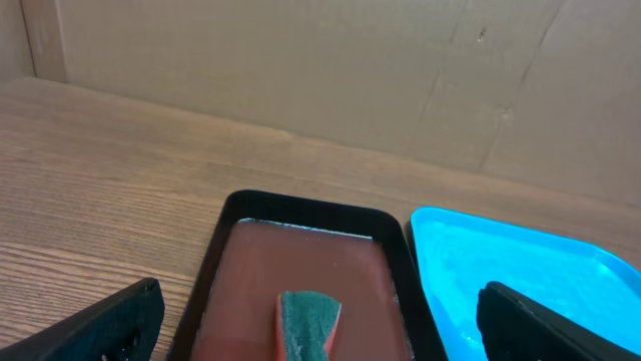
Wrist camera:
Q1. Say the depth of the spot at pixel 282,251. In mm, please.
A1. 336 mm.

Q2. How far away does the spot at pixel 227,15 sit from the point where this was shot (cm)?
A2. 50.8 cm.

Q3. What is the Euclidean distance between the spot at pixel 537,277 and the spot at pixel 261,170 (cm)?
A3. 38.2 cm.

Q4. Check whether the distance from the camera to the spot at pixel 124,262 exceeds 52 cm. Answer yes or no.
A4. No.

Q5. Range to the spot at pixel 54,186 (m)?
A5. 0.353 m.

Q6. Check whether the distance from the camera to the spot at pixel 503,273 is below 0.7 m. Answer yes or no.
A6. Yes.

